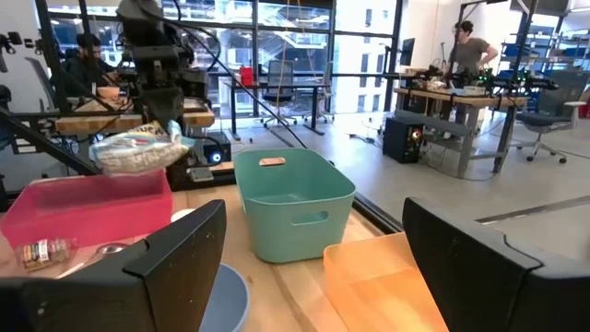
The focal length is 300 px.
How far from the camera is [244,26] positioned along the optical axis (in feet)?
14.90

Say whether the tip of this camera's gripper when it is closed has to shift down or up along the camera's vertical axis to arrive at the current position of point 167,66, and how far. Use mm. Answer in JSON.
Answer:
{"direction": "up", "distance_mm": 170}

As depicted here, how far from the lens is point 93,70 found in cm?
261.0

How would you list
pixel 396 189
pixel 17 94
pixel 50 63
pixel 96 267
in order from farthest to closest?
pixel 396 189, pixel 17 94, pixel 50 63, pixel 96 267

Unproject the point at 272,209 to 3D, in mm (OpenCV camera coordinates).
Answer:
(-30, 65, 435)

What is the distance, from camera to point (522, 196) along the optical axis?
289.3cm

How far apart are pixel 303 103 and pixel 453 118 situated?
2.55 meters

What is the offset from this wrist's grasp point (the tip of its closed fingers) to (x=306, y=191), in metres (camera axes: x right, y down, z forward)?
(0.020, 0.044, 0.589)

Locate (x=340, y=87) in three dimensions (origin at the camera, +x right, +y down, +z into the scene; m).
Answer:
(0.825, -1.348, 5.258)

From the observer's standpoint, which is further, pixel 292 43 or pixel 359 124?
pixel 359 124

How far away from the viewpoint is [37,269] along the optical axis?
45.4cm

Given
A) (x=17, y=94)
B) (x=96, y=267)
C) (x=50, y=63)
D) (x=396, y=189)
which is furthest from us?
(x=396, y=189)

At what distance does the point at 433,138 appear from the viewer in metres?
3.62

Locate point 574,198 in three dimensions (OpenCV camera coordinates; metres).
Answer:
(2.721, 0.333, 2.876)

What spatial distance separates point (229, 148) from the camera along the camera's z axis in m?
2.57

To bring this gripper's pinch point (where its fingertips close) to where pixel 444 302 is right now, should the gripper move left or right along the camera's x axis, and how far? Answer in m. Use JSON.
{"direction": "right", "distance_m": 0.033}

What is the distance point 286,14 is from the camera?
183.79 inches

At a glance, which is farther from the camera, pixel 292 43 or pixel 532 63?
pixel 292 43

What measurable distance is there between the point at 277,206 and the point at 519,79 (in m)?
4.04

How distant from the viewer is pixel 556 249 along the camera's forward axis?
208.3 centimetres

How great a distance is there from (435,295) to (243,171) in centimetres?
60.3

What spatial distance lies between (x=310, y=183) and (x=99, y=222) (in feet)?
1.36

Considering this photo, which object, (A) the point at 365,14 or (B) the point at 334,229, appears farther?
(A) the point at 365,14

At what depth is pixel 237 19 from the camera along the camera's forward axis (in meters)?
4.49

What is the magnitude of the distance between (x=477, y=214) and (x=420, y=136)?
4.467 feet

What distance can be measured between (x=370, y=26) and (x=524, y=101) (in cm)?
264.6

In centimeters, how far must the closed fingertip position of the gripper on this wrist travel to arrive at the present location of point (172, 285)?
5.7
